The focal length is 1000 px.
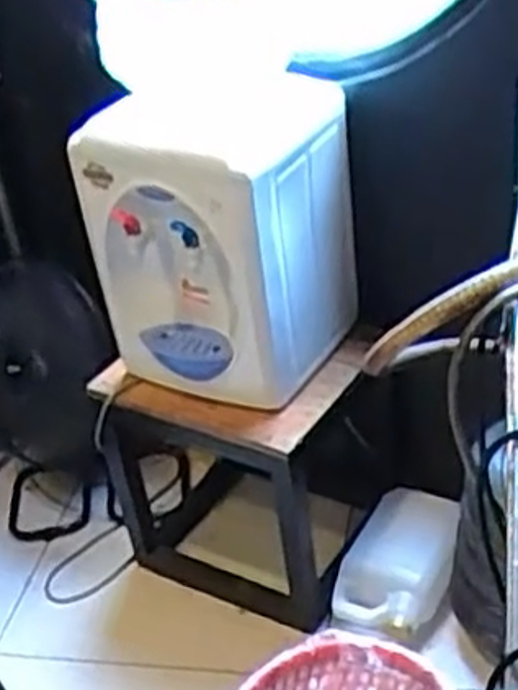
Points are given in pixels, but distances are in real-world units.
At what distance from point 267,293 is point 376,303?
29.5 centimetres

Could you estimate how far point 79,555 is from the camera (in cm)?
199.4

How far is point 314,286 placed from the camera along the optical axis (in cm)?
162.5

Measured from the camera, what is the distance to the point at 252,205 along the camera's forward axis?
137.5 cm

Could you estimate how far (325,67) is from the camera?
1.59 metres

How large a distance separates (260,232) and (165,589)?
82.2cm

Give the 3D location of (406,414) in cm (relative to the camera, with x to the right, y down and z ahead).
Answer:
(25.1, 11.9, 169.8)

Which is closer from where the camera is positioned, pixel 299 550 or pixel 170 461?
pixel 299 550

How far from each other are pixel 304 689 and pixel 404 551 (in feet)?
1.60

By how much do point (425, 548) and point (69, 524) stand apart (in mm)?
738

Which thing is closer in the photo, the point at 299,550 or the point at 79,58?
the point at 79,58

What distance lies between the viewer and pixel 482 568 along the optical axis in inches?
64.07

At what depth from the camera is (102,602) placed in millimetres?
1940

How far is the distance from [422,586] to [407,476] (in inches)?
9.39

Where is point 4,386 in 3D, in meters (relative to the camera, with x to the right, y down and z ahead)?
(-0.498, 0.088, 2.049)

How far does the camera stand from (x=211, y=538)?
203.8 cm

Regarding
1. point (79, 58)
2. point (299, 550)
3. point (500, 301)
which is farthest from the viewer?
point (299, 550)

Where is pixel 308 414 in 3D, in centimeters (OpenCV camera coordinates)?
(7.8, 11.1, 157.7)

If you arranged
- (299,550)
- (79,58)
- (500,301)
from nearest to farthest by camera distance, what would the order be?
(500,301) < (79,58) < (299,550)

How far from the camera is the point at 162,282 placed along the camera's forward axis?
1.55 metres

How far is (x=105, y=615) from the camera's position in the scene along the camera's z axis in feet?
6.35

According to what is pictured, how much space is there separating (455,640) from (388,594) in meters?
0.15
